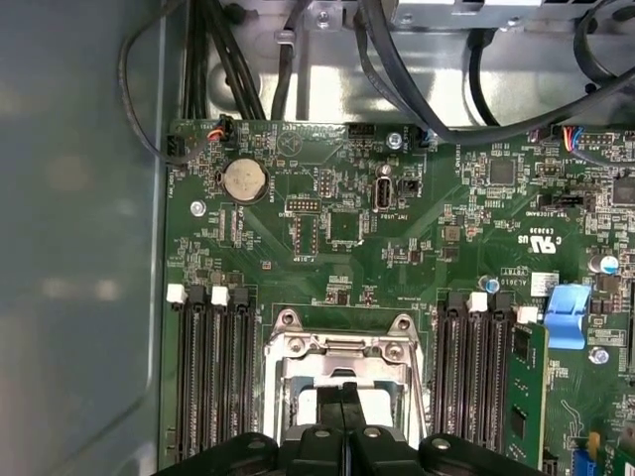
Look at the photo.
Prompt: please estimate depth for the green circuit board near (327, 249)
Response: 19.1 centimeters.

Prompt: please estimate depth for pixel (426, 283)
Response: 18.9 centimeters.

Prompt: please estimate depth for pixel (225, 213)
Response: 19.3 centimeters.

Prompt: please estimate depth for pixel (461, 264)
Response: 18.8 centimeters.

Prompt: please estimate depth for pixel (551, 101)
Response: 19.9 centimeters.

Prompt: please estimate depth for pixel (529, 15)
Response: 11.2 centimeters.

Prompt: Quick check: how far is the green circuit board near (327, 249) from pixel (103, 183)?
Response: 10.0 centimeters.

